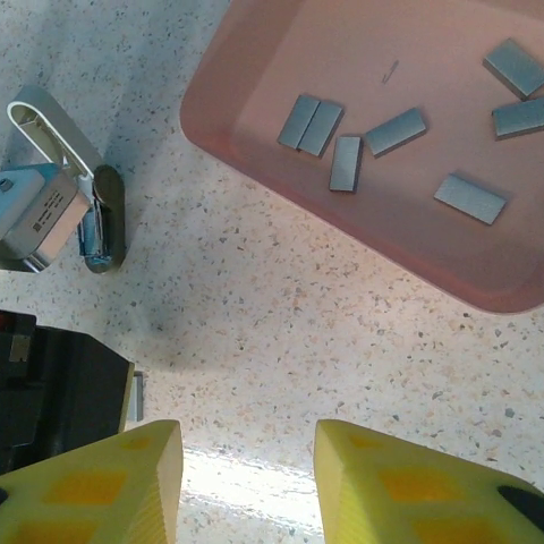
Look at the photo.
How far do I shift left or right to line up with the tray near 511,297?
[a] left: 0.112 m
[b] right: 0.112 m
b
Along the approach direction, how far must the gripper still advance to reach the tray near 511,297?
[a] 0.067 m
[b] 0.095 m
b
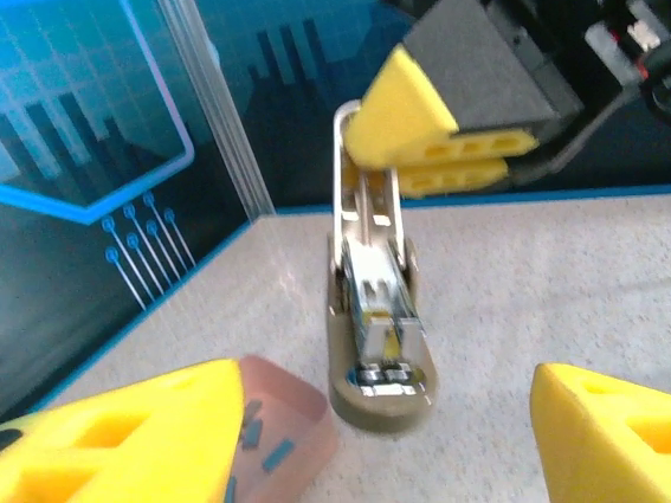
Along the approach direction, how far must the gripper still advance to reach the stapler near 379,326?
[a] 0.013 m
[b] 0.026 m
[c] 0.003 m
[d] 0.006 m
b
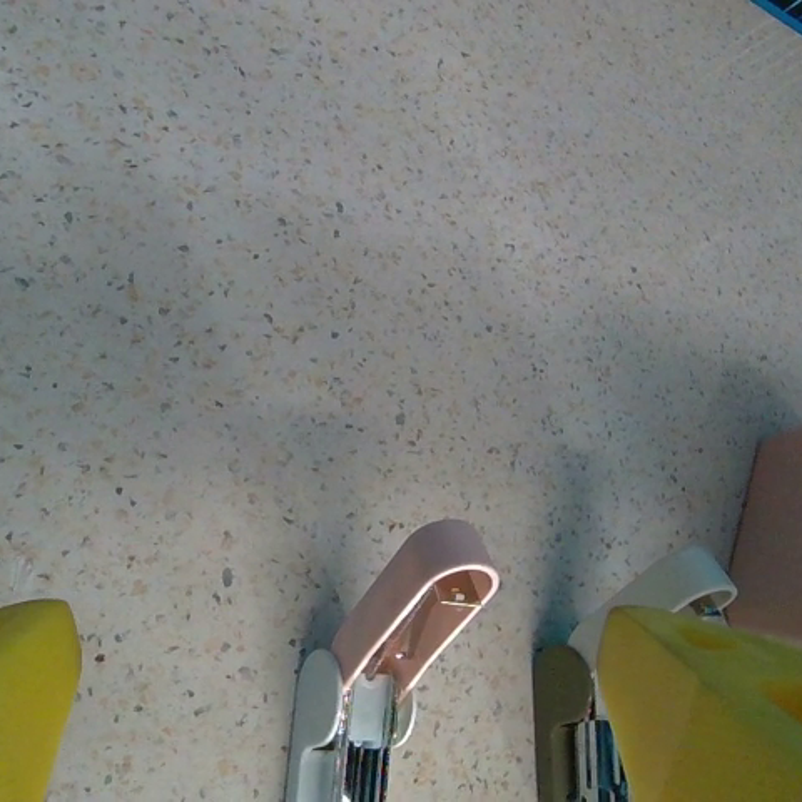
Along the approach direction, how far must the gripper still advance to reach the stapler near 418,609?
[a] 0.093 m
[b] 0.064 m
b
